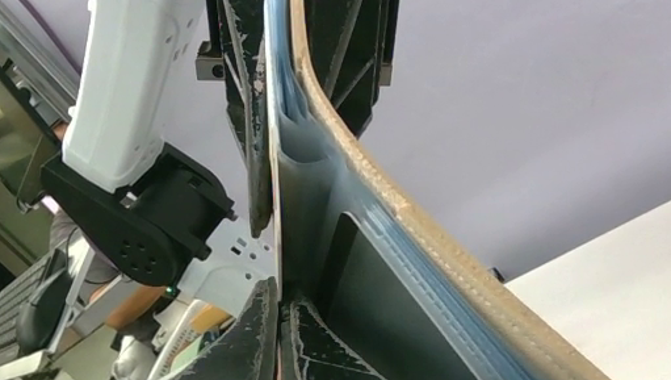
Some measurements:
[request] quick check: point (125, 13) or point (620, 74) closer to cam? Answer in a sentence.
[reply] Between point (125, 13) and point (620, 74), the one more in the foreground is point (125, 13).
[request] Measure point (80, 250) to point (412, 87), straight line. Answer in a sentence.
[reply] As the crow flies, point (80, 250) to point (412, 87) is 0.432m.
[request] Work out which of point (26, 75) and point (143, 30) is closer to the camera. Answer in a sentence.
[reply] Of point (26, 75) and point (143, 30), nearest the camera position is point (143, 30).
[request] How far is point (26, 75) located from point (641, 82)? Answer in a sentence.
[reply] Measured point to point, point (26, 75) and point (641, 82) are 0.738m apart.
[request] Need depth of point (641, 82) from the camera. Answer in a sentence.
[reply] The estimated depth of point (641, 82) from the camera is 0.652m.
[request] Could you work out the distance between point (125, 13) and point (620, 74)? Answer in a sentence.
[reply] In the real scene, point (125, 13) and point (620, 74) are separated by 0.540m, point to point.
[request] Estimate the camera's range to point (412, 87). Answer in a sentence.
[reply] The camera depth at point (412, 87) is 0.687m.
